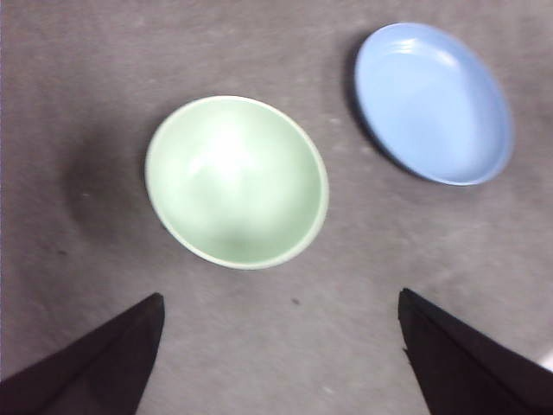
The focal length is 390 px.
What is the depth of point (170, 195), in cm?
30.0
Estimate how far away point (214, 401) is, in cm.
29.3
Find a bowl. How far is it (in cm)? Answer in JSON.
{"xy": [235, 181], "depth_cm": 34.9}
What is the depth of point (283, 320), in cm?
32.8
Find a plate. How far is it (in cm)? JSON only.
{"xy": [432, 103], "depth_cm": 45.9}
